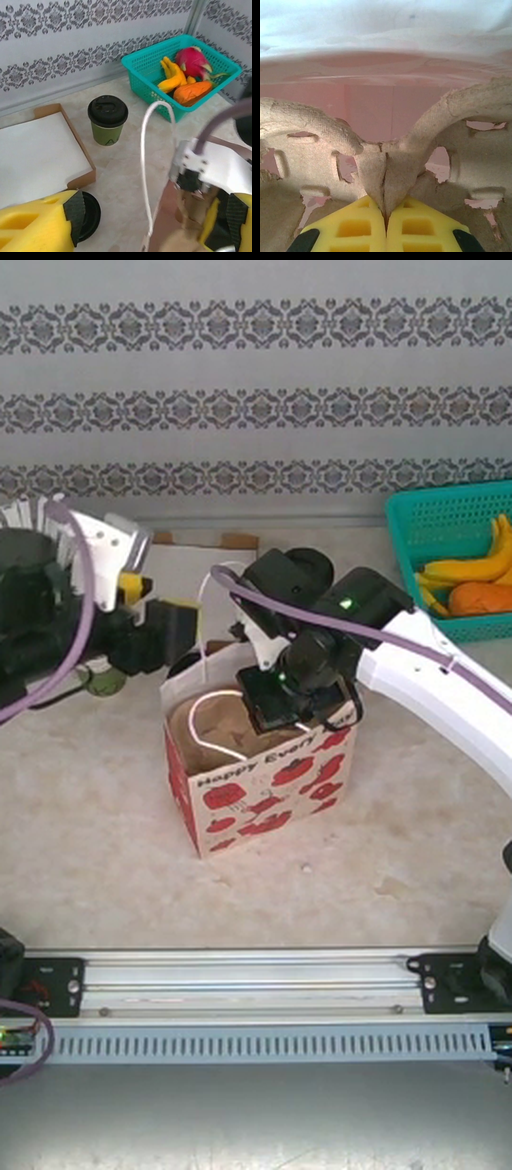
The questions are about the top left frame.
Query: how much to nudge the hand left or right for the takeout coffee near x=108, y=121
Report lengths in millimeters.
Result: Left by 99 mm
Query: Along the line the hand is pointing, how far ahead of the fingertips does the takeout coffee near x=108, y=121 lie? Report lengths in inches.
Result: About 13.0 in
